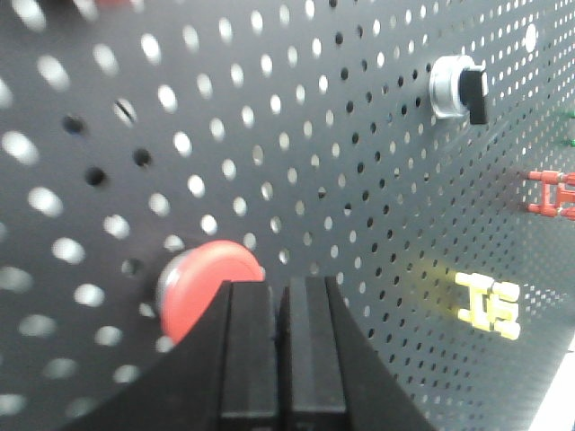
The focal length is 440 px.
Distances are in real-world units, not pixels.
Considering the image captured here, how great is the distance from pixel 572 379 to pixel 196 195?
65.7 centimetres

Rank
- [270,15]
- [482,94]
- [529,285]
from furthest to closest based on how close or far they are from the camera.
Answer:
[529,285]
[482,94]
[270,15]

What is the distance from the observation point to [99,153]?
13.9cm

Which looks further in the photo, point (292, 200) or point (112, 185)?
point (292, 200)

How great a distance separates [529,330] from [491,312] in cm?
20.8

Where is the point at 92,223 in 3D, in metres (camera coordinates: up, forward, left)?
(-0.008, 0.141, 0.058)

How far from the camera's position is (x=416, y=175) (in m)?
0.27

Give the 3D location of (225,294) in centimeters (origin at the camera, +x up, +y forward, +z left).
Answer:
(-2.2, 10.1, 1.2)

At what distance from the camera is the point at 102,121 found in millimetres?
139

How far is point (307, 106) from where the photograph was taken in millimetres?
194

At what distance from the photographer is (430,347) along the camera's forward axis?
12.33 inches

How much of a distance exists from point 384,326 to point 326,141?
0.13 metres

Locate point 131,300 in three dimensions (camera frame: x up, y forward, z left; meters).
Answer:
(-0.036, 0.154, 0.050)

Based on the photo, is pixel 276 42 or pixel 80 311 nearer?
pixel 80 311

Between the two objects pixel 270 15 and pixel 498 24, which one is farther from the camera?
pixel 498 24

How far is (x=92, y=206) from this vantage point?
5.53 inches

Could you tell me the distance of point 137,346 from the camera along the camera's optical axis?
15.8 centimetres

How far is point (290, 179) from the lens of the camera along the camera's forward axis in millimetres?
195

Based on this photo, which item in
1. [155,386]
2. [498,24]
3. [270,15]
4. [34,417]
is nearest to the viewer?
[155,386]

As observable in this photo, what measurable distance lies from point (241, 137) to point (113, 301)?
0.07m

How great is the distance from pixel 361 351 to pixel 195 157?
0.10 meters

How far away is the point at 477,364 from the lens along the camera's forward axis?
1.228 feet

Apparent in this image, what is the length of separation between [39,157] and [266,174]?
84 mm
